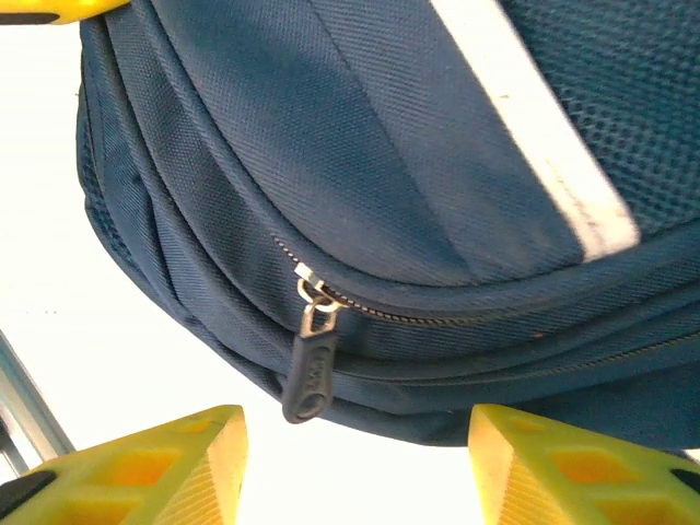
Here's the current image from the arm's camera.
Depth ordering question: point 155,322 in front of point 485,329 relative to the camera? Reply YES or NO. NO
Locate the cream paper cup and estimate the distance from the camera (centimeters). I don't see any cream paper cup in this image.
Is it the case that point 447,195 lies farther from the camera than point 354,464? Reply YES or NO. NO
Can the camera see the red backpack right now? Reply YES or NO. NO
